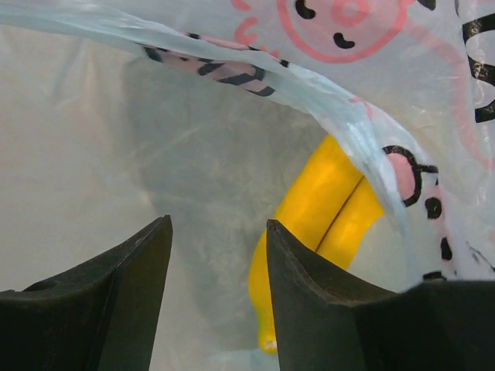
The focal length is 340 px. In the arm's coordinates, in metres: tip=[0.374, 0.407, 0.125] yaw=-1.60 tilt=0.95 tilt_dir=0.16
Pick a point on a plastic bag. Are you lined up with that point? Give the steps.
Plastic bag: pixel (468, 108)
Where the gripper would land, going straight down: (260, 216)
Gap right in the picture ≈ 0.088 m
Gap up in the picture ≈ 0.039 m
Picture right, in the arm's axes = (cos(yaw), sin(yaw)) = (cos(-1.60), sin(-1.60)) = (-0.029, -1.000)
Picture up, in the arm's axes = (-sin(yaw), cos(yaw)) = (1.000, -0.029)
Move = gap right × picture right + gap up × picture up = 0.088 × (-0.029, -1.000) + 0.039 × (1.000, -0.029) = (0.036, -0.089) m
New position = tip + move = (0.374, 0.407) + (0.036, -0.089) = (0.410, 0.318) m
Distance to move = √(0.036² + (-0.089)²) = 0.096 m
Lined up (within 0.02 m)? 0.096 ≥ 0.02, so no
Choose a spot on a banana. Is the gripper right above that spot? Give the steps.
Banana: pixel (325, 185)
Where the gripper would land, going straight down: (260, 216)
Gap right in the picture ≈ 0.047 m
Gap up in the picture ≈ 0.021 m
Picture right, in the arm's axes = (cos(yaw), sin(yaw)) = (cos(-1.60), sin(-1.60)) = (-0.029, -1.000)
Picture up, in the arm's axes = (-sin(yaw), cos(yaw)) = (1.000, -0.029)
Move = gap right × picture right + gap up × picture up = 0.047 × (-0.029, -1.000) + 0.021 × (1.000, -0.029) = (0.020, -0.048) m
New position = tip + move = (0.374, 0.407) + (0.020, -0.048) = (0.394, 0.359) m
Distance to move = √(0.020² + (-0.048)²) = 0.052 m
Lined up (within 0.02 m)? 0.052 ≥ 0.02, so no
